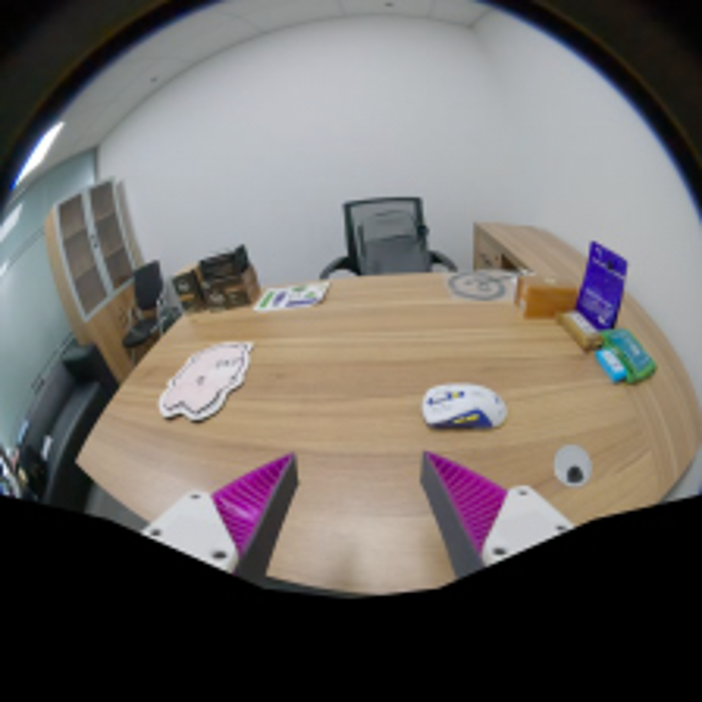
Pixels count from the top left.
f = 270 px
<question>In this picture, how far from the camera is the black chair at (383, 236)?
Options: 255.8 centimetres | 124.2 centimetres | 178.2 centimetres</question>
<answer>124.2 centimetres</answer>
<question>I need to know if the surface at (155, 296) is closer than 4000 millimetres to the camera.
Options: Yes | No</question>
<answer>Yes</answer>
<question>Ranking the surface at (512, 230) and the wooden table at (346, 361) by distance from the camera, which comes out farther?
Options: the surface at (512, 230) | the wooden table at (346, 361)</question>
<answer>the surface at (512, 230)</answer>
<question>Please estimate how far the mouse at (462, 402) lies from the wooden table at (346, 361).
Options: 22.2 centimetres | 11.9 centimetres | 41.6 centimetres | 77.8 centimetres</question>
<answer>22.2 centimetres</answer>
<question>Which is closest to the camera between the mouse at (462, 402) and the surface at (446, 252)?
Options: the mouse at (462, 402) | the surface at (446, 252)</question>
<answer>the mouse at (462, 402)</answer>
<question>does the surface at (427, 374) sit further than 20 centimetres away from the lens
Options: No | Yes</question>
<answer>Yes</answer>
